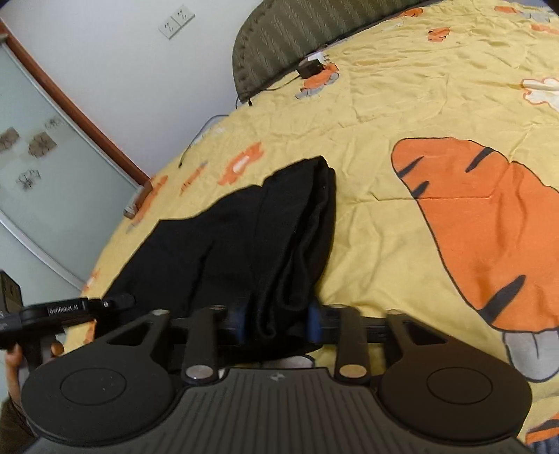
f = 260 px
Do you think the surface at <356, 336> or the surface at <341, 275> is closer to the camera?
the surface at <356, 336>

Compare the depth of the surface at <394, 81> and the surface at <346, 18>; which is closer to the camera?
the surface at <394, 81>

Is distance camera to the surface at <152, 104> smaller than 300 cm? (yes/no)
yes

If I'm looking through this camera, how far away is the surface at <101, 191>?
110.1 cm

